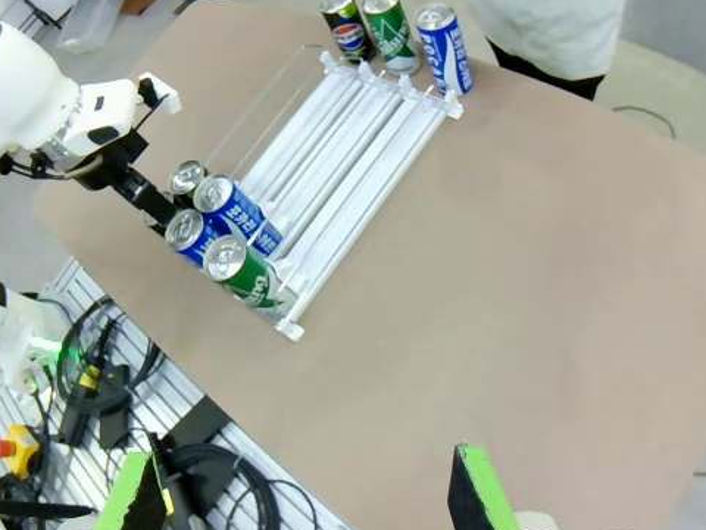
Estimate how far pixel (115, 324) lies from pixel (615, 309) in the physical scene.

About 85.2 centimeters.

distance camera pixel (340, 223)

It's roughly 68.1 centimeters from the lens.

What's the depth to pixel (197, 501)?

Pixel (197, 501) sits about 74.1 centimeters away.

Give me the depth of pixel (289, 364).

Roughly 63.3 centimeters.

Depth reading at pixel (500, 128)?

Somewhere near 66.9 centimeters.

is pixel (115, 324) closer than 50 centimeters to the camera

No

